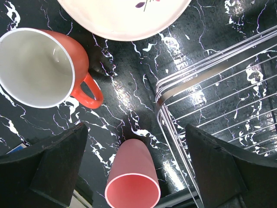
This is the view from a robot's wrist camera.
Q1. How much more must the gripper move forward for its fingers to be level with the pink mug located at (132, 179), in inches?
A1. Close to 0.4 inches.

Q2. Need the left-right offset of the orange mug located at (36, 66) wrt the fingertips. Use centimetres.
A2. I'd say 13.7 centimetres left.

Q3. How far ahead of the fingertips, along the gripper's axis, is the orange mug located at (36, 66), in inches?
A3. Close to 4.1 inches.

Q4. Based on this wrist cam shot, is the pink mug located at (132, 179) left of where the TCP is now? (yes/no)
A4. Yes

